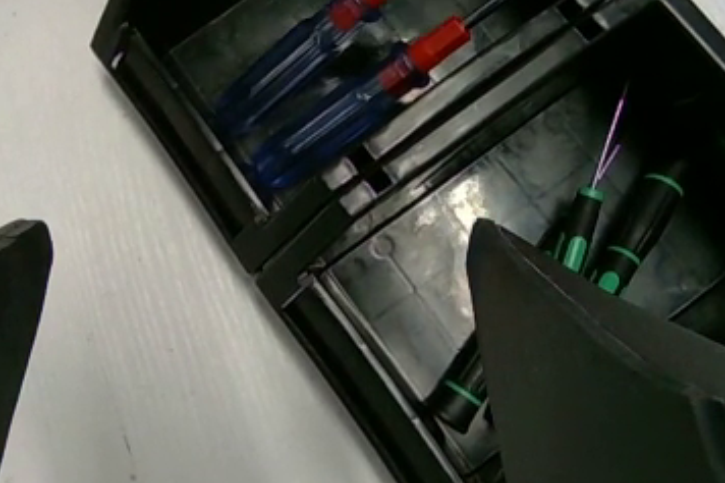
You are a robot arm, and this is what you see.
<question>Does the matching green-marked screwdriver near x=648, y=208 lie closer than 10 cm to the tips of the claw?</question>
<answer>No</answer>
